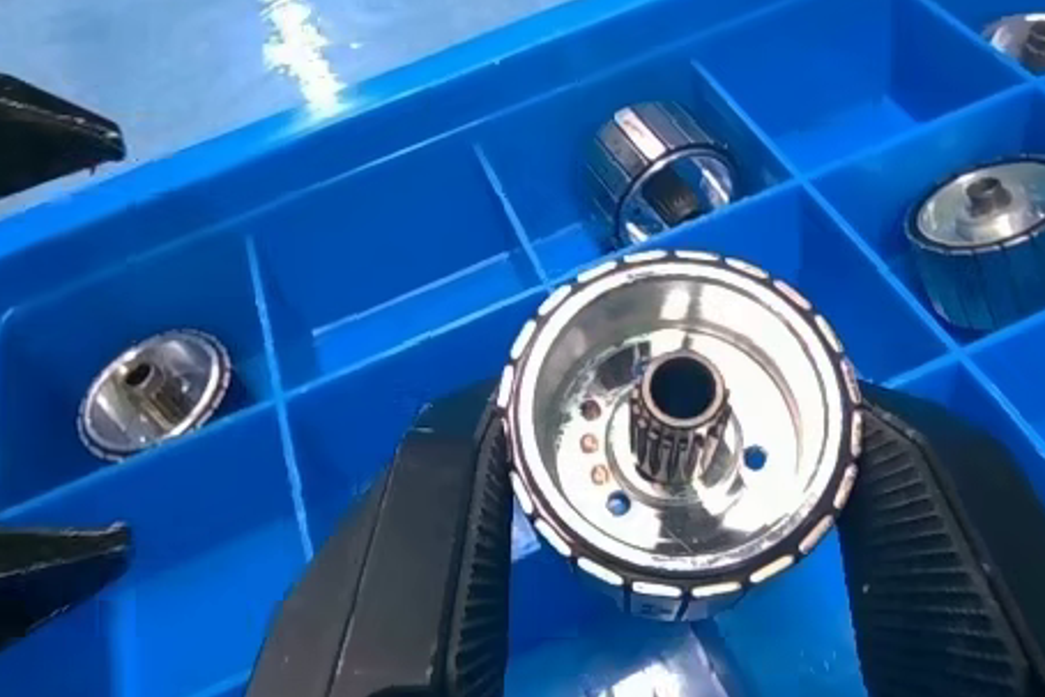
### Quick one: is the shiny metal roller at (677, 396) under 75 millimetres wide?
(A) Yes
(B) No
(A)

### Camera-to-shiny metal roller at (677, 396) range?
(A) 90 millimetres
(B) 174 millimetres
(A)

